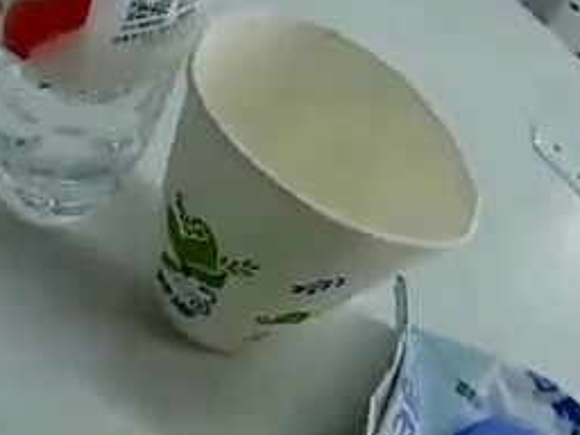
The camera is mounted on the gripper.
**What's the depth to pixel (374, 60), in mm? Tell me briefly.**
From the viewpoint of this photo, pixel (374, 60) is 124 mm away.

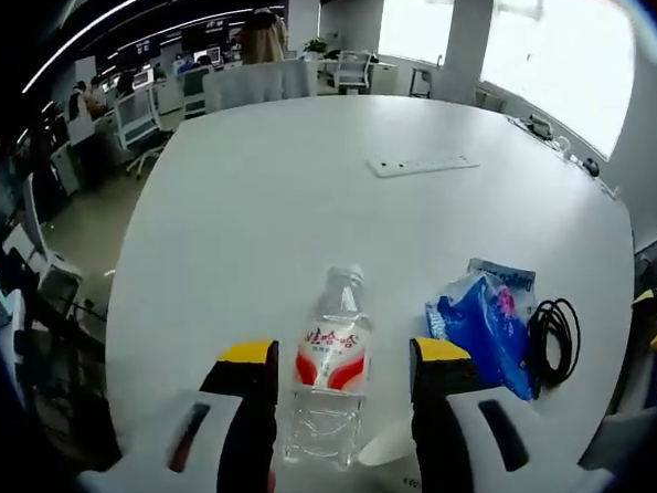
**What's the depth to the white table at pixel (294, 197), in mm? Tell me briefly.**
From the viewpoint of this photo, the white table at pixel (294, 197) is 332 mm away.

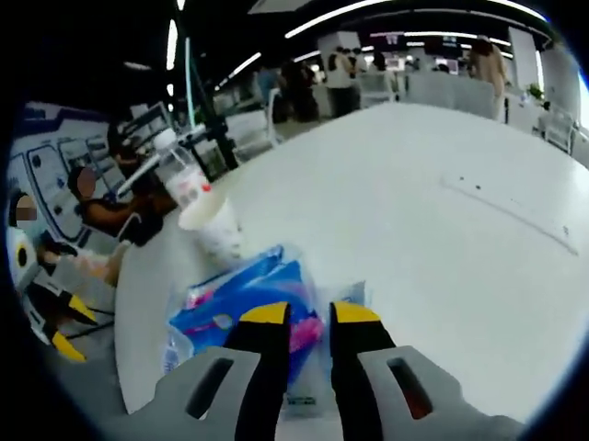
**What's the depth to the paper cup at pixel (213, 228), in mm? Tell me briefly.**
From the viewpoint of this photo, the paper cup at pixel (213, 228) is 176 mm away.

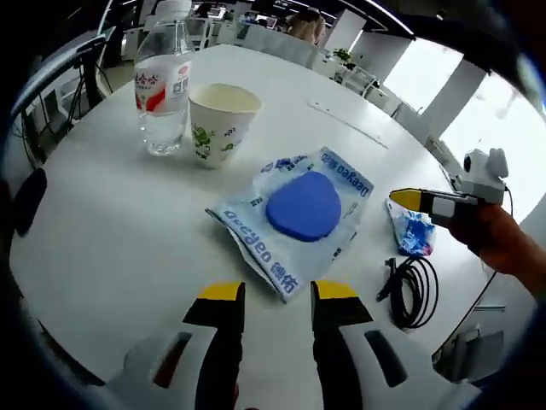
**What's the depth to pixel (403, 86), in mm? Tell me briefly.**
From the viewpoint of this photo, pixel (403, 86) is 2612 mm away.

